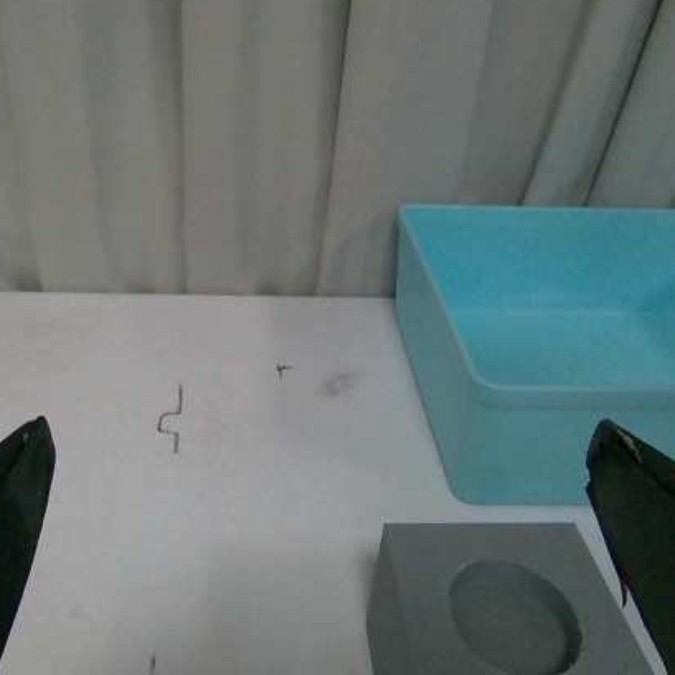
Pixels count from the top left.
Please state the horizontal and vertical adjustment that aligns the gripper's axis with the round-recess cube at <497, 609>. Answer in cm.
It's 9.8 cm right and 18.8 cm down.

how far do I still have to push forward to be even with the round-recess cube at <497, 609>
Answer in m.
That'd be 0.095 m.

